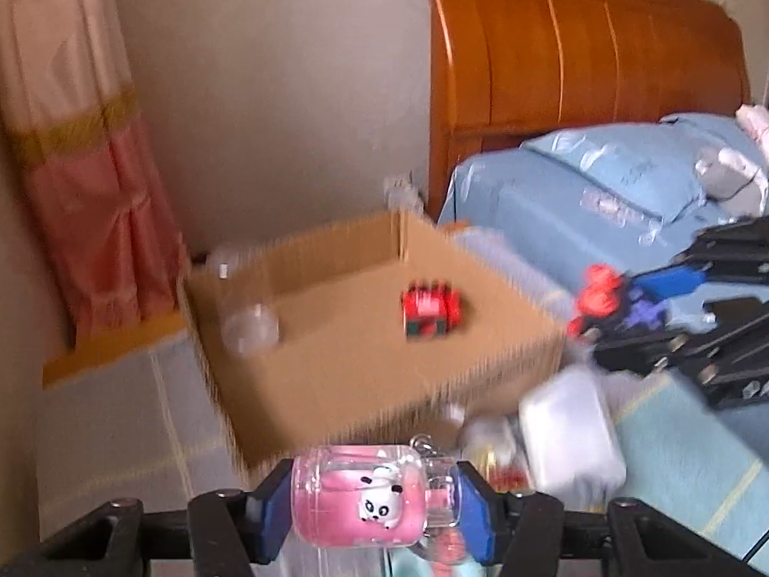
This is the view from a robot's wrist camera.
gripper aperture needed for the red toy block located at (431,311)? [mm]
53 millimetres
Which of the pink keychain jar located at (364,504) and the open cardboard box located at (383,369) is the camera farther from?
The open cardboard box
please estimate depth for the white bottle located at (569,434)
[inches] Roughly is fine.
12 inches
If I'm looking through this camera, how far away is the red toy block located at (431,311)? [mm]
400 millimetres
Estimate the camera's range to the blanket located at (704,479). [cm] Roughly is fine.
32 centimetres
